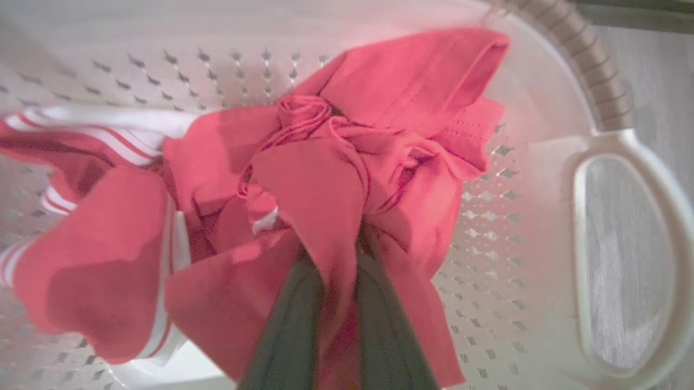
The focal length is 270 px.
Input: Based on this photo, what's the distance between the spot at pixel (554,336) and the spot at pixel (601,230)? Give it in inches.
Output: about 13 inches
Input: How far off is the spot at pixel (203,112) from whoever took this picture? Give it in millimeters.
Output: about 142 millimeters
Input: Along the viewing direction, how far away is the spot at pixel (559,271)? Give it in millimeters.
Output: about 129 millimeters
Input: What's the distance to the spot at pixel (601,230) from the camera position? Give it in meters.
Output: about 0.35 meters
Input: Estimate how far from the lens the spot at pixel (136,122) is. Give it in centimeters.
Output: about 13 centimeters
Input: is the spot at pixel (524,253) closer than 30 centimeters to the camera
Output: yes
